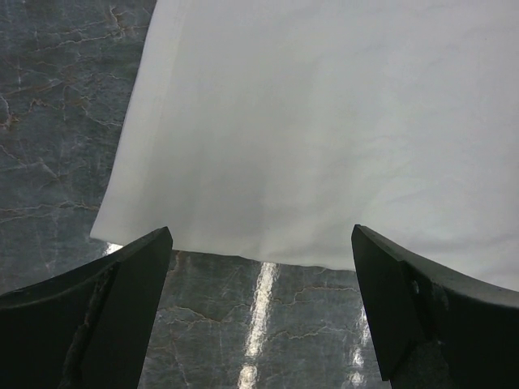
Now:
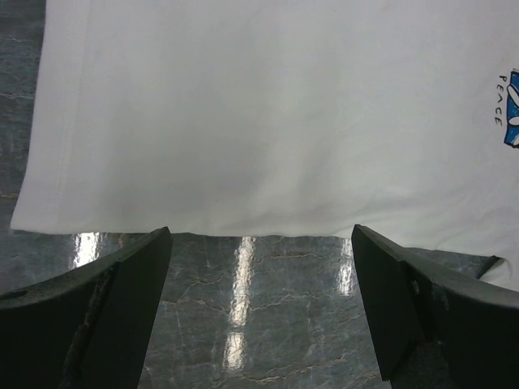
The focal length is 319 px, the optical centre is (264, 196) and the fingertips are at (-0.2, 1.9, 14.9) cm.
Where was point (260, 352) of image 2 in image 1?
[294, 381]
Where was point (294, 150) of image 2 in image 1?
[341, 187]
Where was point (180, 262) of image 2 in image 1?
[228, 283]
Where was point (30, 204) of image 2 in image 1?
[108, 217]
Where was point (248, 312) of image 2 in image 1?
[286, 339]
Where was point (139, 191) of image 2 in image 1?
[198, 213]
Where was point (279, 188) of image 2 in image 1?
[325, 221]
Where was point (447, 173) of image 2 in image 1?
[491, 220]
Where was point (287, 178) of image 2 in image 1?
[333, 213]
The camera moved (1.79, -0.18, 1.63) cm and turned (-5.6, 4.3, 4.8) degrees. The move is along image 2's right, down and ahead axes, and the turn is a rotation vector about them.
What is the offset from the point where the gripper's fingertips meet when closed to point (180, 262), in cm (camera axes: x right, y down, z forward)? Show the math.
Same point in image 1: (228, 283)
Lens distortion: small
Corrected for the turn = (228, 283) rotated by (5.6, -4.3, -4.8) degrees = (211, 255)
Parallax in x = 211 - 180 = 31 px
Pixels from centre = 211 - 264 = -53 px
Depth = (focal length × move right - pixels from centre × move ahead) / parallax = (319 × 1.79 - (-53) × 1.63) / 31 = (571.01 - (-86.39)) / 31 = 657.4 / 31 = 21.2 cm
Right of the camera = (x - centre x) × depth / focal length = (180 - 264) × 21.2 / 319 = -5.6 cm
Down from the camera = (y - centre y) × depth / focal length = (262 - 196) × 21.2 / 319 = 4.4 cm
From the fingertips = (right, down, depth) - fingertips = (-5.6, 4.4, 21.2) - (-0.2, 1.9, 14.9) = (-5.4, 2.5, 6.3) cm
Would closing now pinch that exact spot? no
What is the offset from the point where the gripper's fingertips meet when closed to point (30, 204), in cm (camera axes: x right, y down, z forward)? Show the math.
Same point in image 1: (108, 217)
Lens distortion: small
Corrected for the turn = (108, 217) rotated by (5.6, -4.3, -4.8) degrees = (79, 201)
Parallax in x = 79 - 30 = 49 px
Pixels from centre = 79 - 264 = -185 px
Depth = (focal length × move right - pixels from centre × move ahead) / parallax = (319 × 1.79 - (-185) × 1.63) / 49 = (571.01 - (-301.55)) / 49 = 872.56 / 49 = 17.8 cm
Right of the camera ≈ -13.2 cm
Down from the camera ≈ 0.5 cm
From the fingertips = (right, down, depth) - fingertips = (-13.2, 0.5, 17.8) - (-0.2, 1.9, 14.9) = (-13.0, -1.4, 2.9) cm
Would closing now pinch that exact spot? no
